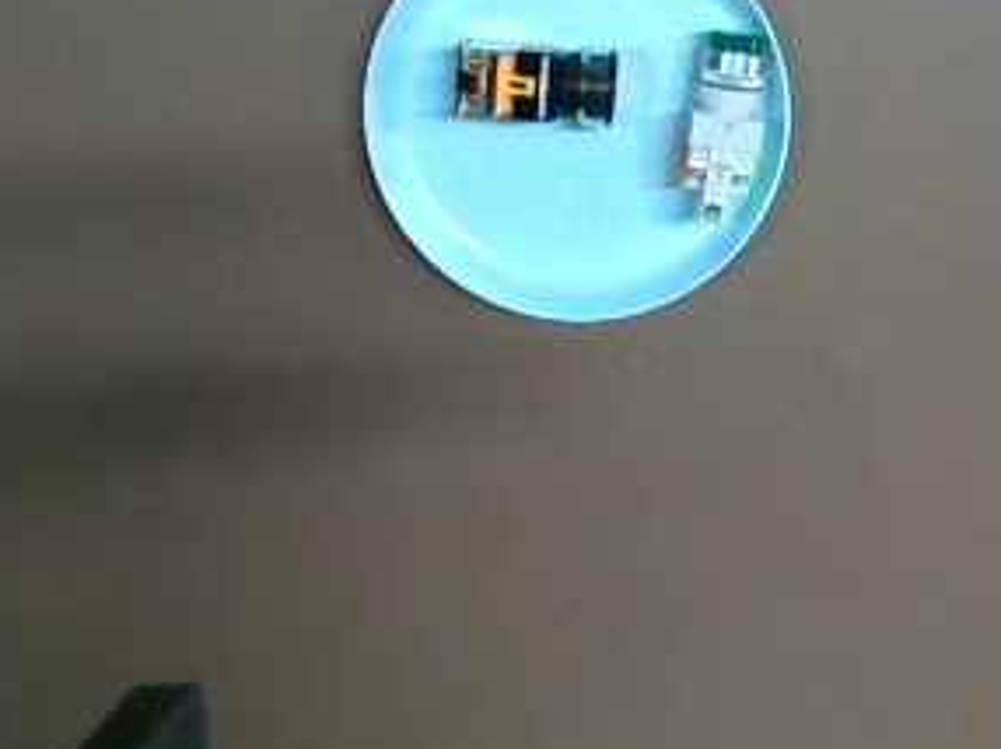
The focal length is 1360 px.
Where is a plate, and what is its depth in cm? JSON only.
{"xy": [558, 222], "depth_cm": 61.5}
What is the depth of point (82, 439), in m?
0.633
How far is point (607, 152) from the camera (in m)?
0.609
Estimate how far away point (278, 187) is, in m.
0.609
